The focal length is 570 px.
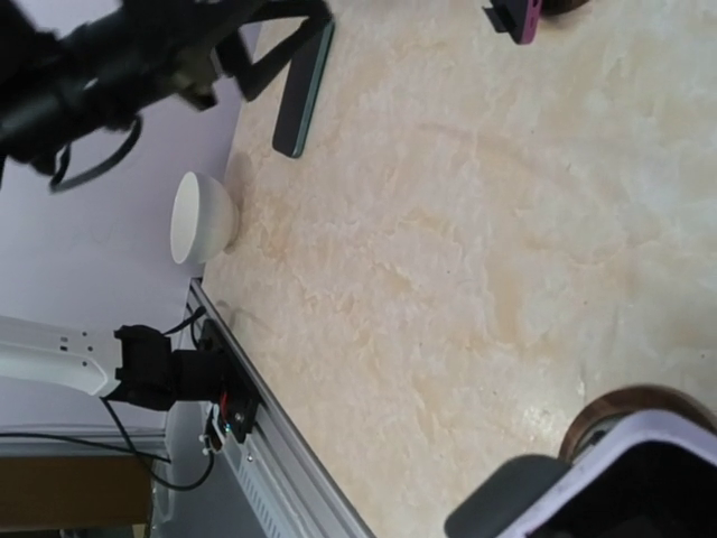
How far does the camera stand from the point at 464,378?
1.163 ft

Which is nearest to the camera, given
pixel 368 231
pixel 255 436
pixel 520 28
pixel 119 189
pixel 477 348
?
pixel 520 28

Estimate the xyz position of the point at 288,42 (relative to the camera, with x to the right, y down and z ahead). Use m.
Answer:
(-0.041, -0.143, 0.344)

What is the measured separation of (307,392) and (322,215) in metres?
0.165

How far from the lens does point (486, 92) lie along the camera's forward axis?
360 mm

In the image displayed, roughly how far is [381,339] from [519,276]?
141 millimetres

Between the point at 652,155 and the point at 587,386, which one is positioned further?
the point at 587,386

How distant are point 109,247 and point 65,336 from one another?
0.873 ft

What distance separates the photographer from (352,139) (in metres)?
0.499

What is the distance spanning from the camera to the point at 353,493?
1.461 feet

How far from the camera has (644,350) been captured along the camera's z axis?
0.253 m

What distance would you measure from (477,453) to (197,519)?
564mm

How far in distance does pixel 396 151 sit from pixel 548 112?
14.8 centimetres

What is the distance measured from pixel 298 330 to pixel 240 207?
0.779ft

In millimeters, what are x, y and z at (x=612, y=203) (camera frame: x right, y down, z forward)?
(132, -34, 275)

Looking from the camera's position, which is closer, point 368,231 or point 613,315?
point 613,315

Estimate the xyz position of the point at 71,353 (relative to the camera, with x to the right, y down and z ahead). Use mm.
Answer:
(-288, 86, 545)

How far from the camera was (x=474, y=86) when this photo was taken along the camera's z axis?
14.57 inches

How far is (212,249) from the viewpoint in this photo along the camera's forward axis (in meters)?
0.689

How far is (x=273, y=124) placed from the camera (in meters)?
0.651

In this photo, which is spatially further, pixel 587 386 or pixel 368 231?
pixel 368 231

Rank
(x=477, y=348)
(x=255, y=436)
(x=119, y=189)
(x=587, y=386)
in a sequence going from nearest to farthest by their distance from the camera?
(x=587, y=386) → (x=477, y=348) → (x=255, y=436) → (x=119, y=189)

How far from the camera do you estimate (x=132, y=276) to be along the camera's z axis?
32.42 inches
